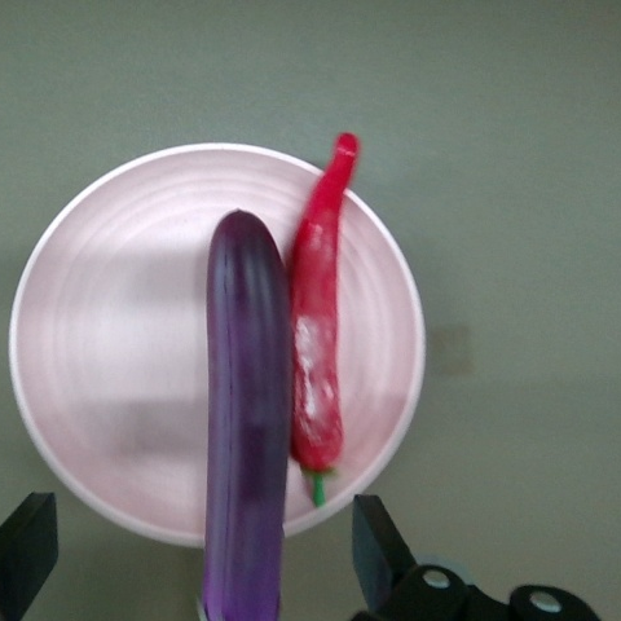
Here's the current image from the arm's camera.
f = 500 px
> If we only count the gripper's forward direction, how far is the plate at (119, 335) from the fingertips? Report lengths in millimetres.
Around 97mm forward.
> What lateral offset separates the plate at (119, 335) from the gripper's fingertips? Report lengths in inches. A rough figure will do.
I'd say 2in left.
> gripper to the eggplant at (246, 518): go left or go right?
Right.
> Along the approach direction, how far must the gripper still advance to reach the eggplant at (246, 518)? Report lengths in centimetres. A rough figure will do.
I'd say 3cm.
